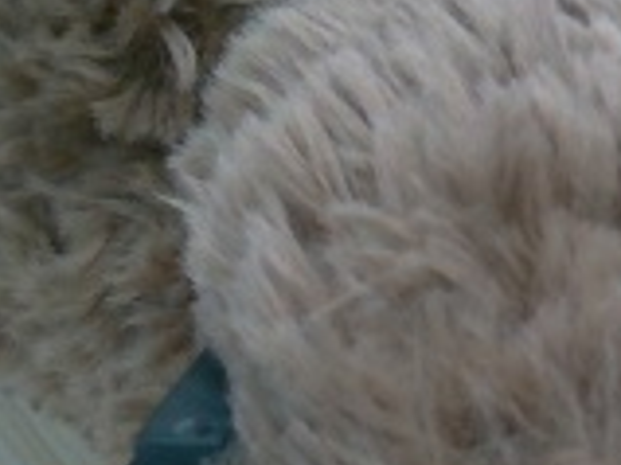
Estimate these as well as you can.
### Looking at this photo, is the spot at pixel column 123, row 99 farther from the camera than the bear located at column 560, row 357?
yes

